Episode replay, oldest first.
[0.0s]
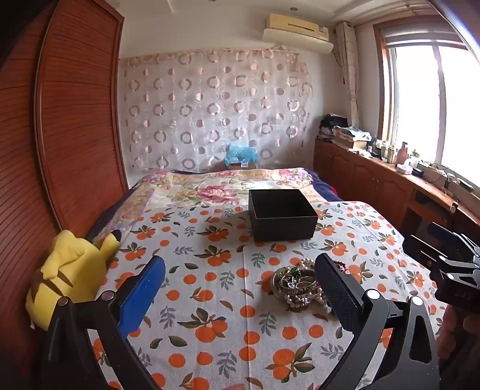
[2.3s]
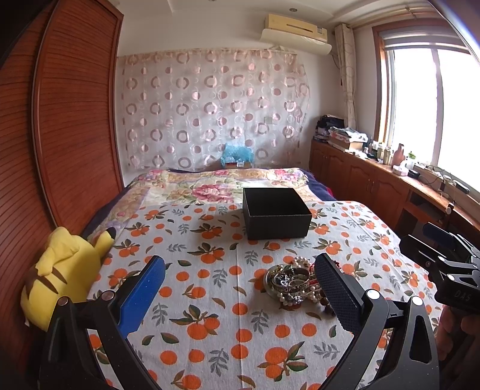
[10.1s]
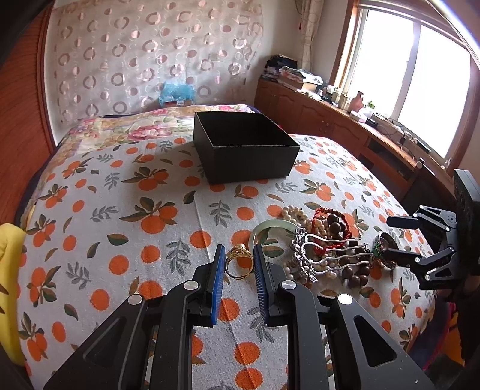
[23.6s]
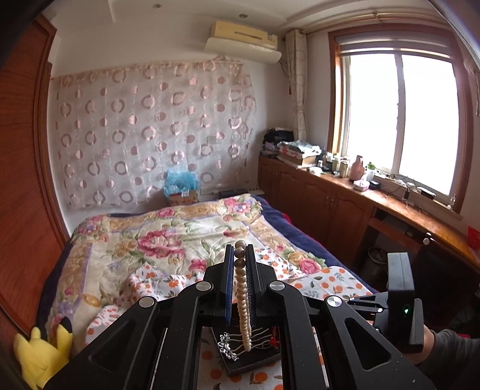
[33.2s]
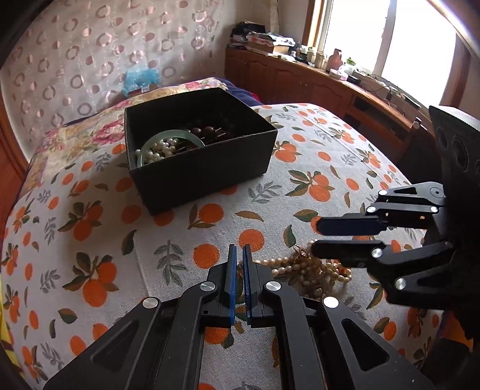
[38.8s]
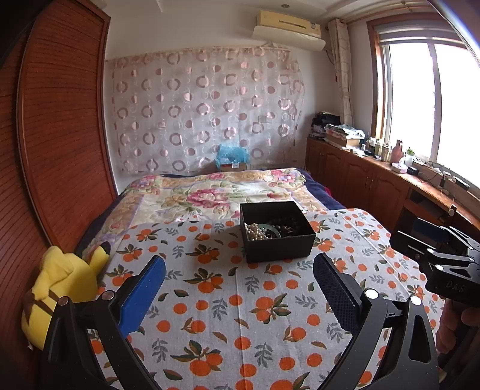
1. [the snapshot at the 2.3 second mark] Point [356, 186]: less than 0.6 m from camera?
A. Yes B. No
B.
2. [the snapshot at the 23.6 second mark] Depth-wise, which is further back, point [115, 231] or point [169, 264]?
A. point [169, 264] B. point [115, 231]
B.
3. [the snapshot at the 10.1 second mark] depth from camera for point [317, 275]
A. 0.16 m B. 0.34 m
A.
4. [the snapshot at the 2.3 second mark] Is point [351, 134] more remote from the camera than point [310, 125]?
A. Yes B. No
B.
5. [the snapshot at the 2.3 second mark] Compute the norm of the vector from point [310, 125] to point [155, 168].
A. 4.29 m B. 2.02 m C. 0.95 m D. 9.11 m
B.
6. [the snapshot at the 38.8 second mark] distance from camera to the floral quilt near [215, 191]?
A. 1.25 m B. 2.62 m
A.
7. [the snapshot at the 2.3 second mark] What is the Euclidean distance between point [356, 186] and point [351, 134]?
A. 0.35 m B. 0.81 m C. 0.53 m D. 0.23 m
C.
